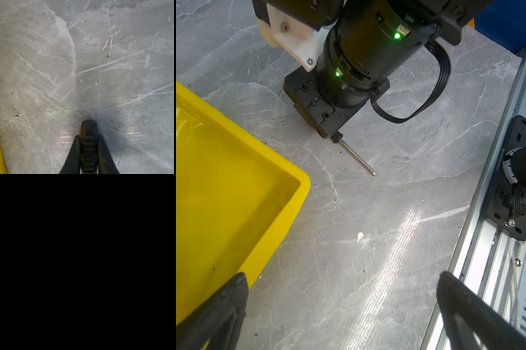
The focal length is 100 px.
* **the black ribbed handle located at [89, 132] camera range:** 8cm.
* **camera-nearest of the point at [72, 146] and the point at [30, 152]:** The point at [72, 146].
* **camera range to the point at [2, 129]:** 11cm.
